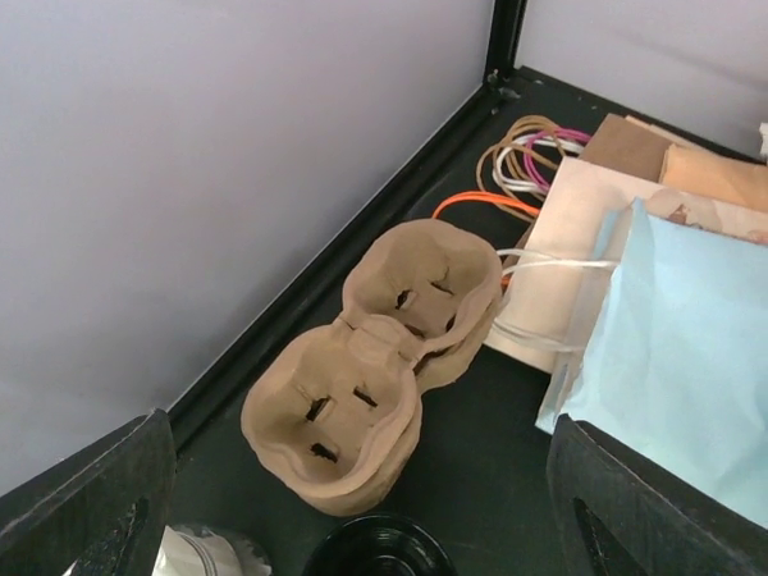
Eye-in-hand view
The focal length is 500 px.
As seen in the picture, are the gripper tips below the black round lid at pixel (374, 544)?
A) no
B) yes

A

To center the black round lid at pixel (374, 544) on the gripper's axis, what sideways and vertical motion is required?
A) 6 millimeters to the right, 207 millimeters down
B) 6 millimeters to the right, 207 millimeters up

A

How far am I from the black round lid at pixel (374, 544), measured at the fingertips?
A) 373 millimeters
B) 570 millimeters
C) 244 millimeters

C

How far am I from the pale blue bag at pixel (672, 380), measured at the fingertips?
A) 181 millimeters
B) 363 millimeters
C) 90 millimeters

B

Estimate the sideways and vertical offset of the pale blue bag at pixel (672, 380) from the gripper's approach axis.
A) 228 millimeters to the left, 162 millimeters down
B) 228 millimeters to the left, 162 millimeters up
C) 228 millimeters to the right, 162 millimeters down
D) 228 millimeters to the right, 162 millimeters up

C

